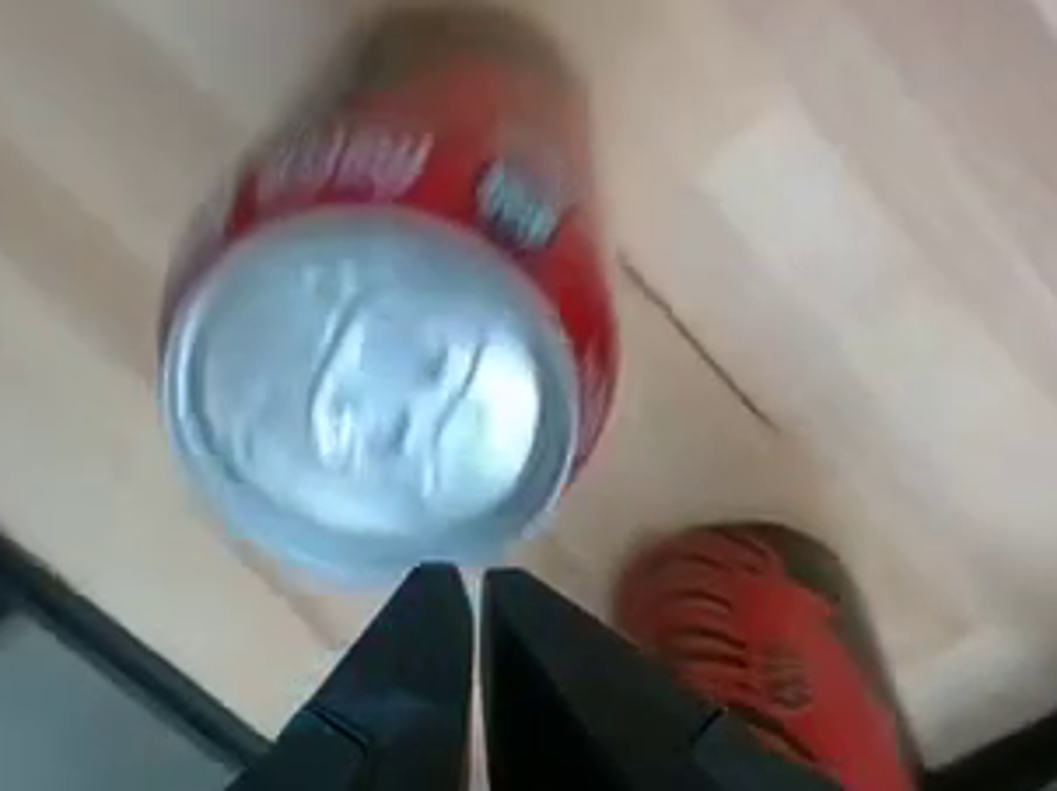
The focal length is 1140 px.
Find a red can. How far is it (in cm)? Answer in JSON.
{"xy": [390, 341], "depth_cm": 14.0}
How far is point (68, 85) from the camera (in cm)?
25.4
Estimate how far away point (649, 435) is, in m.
0.28
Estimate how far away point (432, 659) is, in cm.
8.3
